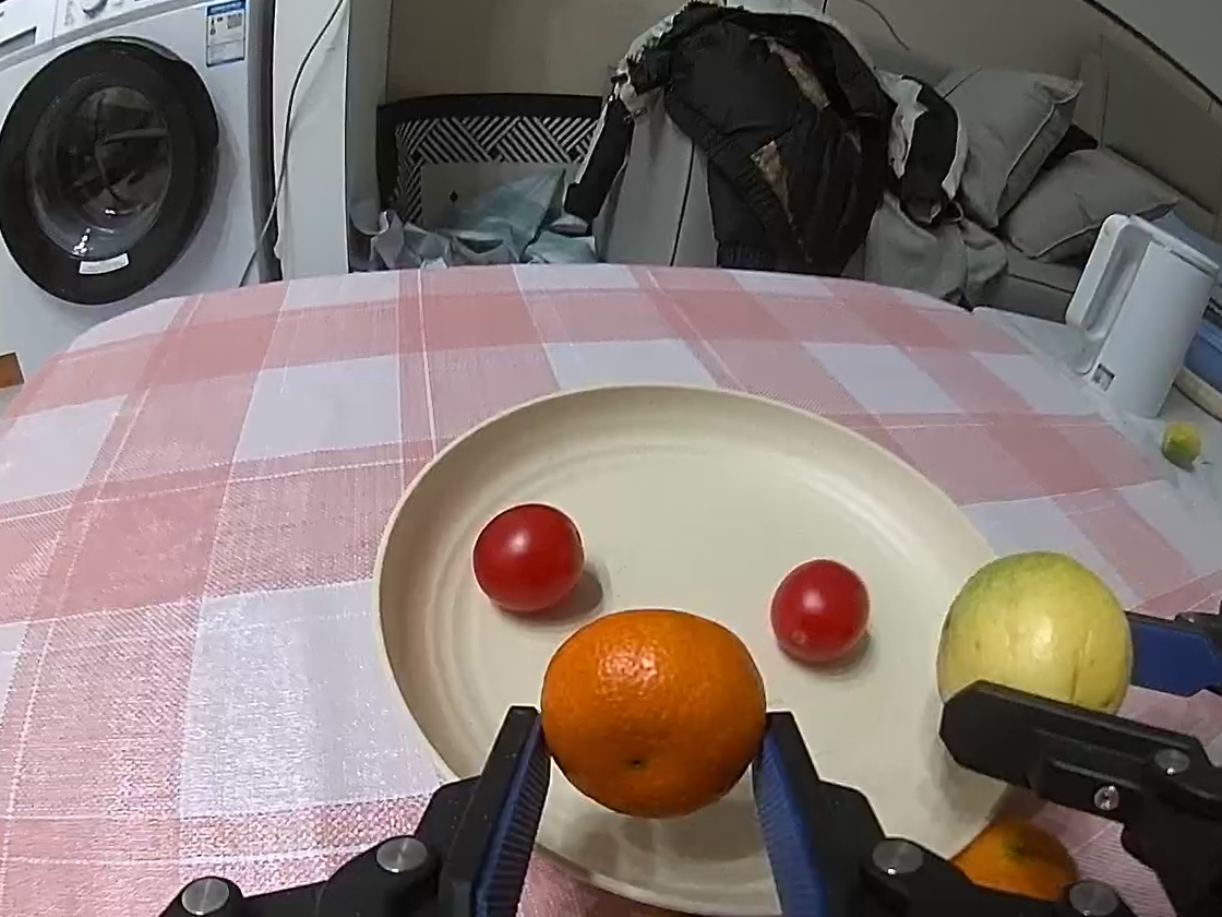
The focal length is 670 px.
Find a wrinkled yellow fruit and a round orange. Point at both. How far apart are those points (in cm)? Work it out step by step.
Wrinkled yellow fruit: at (1040, 624), depth: about 12.1 cm
Round orange: at (653, 699), depth: about 10.5 cm
Offset across the image: about 8.0 cm
Depth offset = 12.1 - 10.5 = 1.6 cm
Straight-line distance = sqrt(offset across the image^2 + depth offset^2) = sqrt(8.0^2 + 1.6^2) = 8.2 cm
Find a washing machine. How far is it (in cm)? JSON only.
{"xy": [143, 191], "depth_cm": 83.1}
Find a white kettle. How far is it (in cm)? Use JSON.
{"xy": [1137, 305], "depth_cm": 57.7}
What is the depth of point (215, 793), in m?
0.138
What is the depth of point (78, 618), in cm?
16.2
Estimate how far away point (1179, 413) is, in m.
0.699
